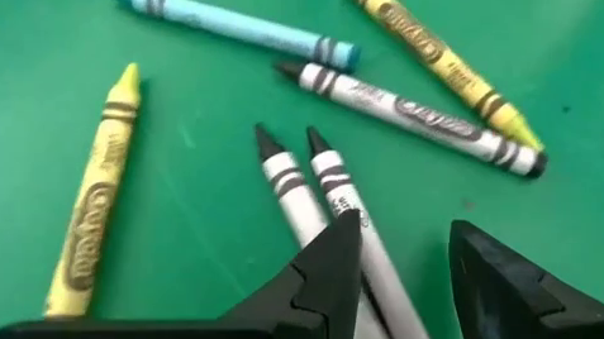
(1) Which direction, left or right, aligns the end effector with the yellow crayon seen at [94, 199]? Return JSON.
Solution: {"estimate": "left"}
